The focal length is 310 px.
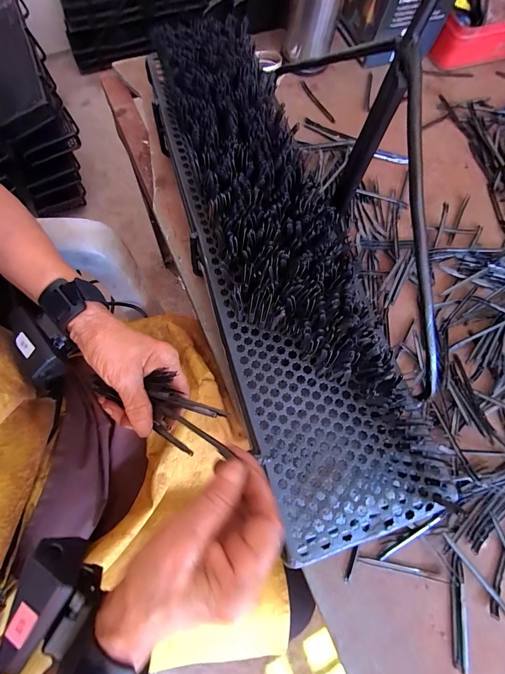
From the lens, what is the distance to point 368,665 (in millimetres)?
301

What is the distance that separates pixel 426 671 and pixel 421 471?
8.22 inches

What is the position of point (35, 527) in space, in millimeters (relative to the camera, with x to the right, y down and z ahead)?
(-193, 168, 263)

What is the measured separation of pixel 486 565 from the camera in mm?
340

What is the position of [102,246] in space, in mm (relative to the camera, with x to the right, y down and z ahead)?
(-168, -100, 335)

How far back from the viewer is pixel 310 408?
0.915 feet

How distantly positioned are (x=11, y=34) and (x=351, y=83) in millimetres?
877

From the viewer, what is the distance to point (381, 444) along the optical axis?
274 millimetres

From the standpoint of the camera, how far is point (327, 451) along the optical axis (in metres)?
0.268

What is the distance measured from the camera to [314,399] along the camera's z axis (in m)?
0.282

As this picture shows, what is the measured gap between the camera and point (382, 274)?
422 mm

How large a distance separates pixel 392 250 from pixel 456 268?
87 millimetres

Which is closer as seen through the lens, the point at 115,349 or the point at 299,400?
the point at 115,349

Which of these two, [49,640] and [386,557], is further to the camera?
[386,557]

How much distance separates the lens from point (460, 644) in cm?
31.2

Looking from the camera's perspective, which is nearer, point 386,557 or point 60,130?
point 386,557

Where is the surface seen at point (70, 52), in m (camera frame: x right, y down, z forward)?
(-0.702, -1.089, 1.149)

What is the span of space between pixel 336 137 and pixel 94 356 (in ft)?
1.584

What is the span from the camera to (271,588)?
1.148 feet

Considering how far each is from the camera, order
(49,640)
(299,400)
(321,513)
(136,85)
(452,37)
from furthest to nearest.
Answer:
(452,37), (136,85), (299,400), (321,513), (49,640)

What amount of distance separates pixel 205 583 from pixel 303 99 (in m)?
0.638

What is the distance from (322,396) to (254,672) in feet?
2.721

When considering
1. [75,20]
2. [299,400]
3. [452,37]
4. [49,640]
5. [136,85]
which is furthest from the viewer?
[75,20]
